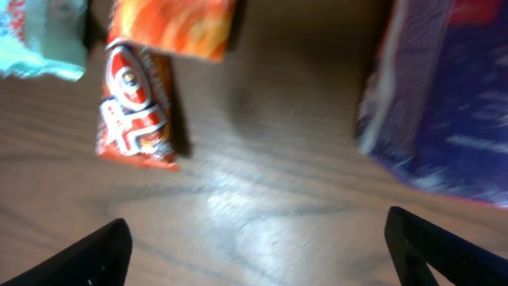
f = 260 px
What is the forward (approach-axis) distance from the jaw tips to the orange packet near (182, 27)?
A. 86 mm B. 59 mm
B. 59 mm

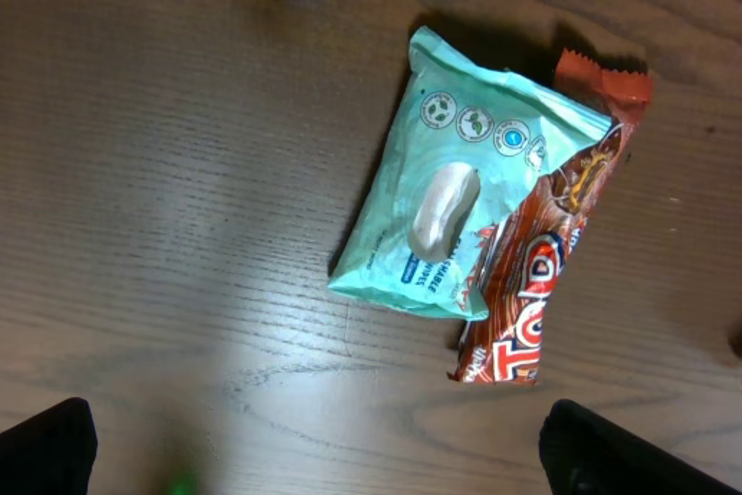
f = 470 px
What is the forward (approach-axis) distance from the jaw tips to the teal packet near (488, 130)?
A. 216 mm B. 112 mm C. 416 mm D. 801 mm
B. 112 mm

